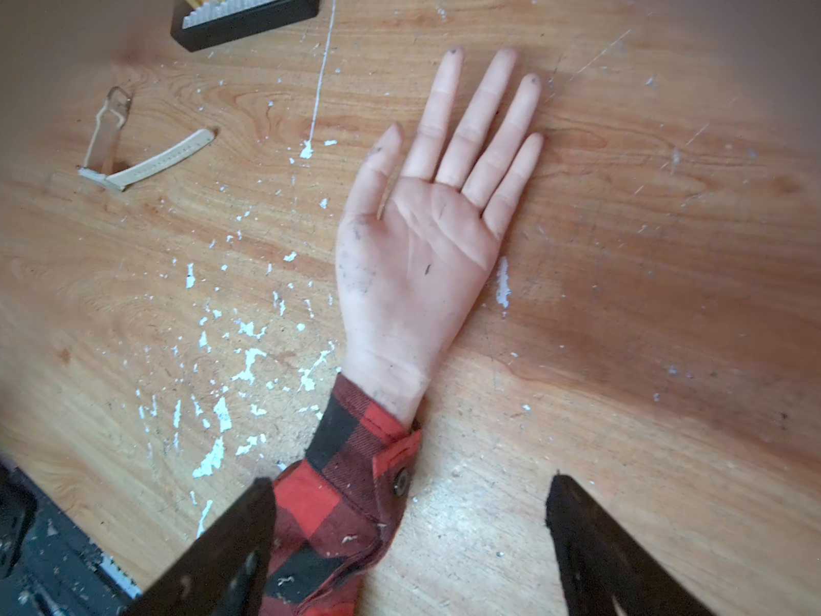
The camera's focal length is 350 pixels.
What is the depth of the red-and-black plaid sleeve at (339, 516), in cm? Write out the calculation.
Real span ≈ 6.4 cm
Endpoints: (275, 481), (390, 543)
Span in pixels = sqrt((390 - 275)^2 + (543 - 481)^2) = 131 px
Distance = focal length * real span / span in pixels = 350 * 6.4 / 131 = 17.1 cm
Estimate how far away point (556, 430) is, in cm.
18.4
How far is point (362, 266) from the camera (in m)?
0.174
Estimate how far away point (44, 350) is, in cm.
35.3
